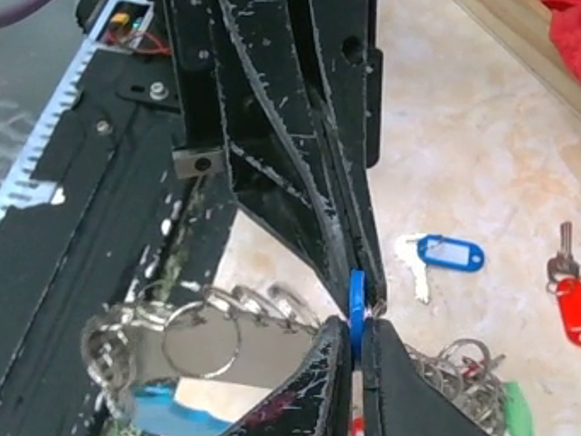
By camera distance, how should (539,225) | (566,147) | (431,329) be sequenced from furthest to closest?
(566,147)
(539,225)
(431,329)

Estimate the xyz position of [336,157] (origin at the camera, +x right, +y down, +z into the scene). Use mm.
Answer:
(14, -18, 203)

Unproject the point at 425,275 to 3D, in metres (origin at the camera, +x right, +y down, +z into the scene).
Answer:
(0.094, 0.039, 0.454)

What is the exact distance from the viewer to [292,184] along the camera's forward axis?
0.741 ft

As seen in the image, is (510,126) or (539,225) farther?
(510,126)

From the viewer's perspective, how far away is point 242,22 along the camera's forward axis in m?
0.200

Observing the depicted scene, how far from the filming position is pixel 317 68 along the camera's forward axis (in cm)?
21.1

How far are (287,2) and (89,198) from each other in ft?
1.080

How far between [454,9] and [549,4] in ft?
0.276

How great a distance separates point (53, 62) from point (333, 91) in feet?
1.396

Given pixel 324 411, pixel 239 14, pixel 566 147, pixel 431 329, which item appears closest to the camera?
pixel 324 411

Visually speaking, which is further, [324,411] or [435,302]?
[435,302]

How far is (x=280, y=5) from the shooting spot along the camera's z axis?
0.201m

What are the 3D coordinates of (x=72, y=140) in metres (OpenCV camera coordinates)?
(-0.160, -0.057, 0.524)

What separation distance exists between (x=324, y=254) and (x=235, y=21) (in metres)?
0.076

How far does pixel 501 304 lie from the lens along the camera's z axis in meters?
0.439

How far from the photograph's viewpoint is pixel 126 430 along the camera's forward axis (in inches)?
16.88

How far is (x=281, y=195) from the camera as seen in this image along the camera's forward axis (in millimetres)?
240

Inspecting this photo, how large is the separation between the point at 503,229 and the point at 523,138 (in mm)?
86

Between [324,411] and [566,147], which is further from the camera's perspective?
[566,147]

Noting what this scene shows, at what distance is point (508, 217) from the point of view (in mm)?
473

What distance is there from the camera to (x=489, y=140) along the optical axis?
51.0cm

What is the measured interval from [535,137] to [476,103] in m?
0.056
